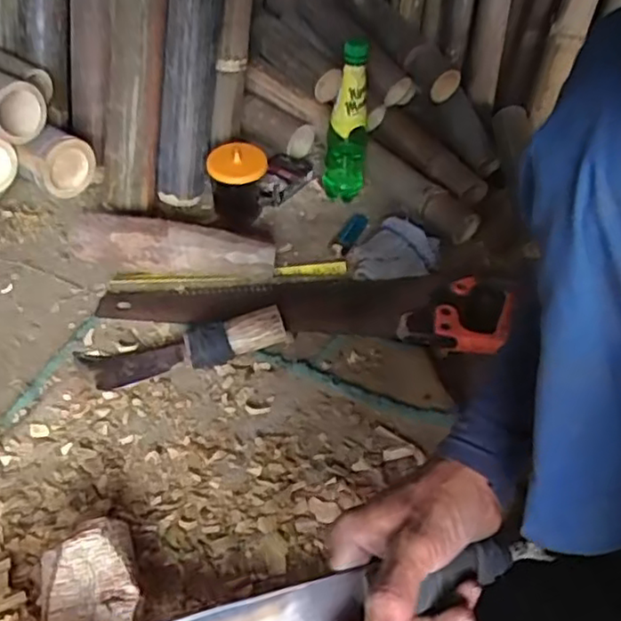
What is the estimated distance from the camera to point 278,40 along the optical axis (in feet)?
3.24

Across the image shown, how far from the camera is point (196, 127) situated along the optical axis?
85.8 cm

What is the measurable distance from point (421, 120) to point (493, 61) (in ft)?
0.47

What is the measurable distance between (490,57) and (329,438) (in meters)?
0.69

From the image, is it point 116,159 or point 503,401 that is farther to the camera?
point 116,159

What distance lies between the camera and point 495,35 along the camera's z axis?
1042 mm

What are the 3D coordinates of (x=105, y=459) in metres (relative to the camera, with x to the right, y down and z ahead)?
(-0.203, 0.147, 0.654)

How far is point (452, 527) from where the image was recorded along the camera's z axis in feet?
1.28

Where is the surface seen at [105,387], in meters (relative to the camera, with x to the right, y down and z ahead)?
(-0.221, 0.083, 0.712)

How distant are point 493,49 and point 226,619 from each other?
0.94 m

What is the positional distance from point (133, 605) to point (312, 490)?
0.20 m

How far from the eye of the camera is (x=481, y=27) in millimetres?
1052

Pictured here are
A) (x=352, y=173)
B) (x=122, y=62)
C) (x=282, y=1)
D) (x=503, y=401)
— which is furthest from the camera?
(x=282, y=1)

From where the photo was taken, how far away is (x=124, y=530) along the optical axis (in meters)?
0.55

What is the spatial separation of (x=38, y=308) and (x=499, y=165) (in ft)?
2.19

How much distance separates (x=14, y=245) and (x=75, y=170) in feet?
0.47

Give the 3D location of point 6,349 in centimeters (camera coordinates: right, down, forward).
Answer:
(-34.3, 4.4, 74.6)

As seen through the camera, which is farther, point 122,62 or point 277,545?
point 122,62

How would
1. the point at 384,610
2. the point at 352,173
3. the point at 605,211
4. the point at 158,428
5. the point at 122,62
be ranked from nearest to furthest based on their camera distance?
the point at 605,211
the point at 384,610
the point at 158,428
the point at 122,62
the point at 352,173

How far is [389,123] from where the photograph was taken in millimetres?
1015

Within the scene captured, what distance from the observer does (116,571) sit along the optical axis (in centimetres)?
52.7

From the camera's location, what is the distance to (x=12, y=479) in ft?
2.09

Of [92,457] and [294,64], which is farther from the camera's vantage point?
[294,64]
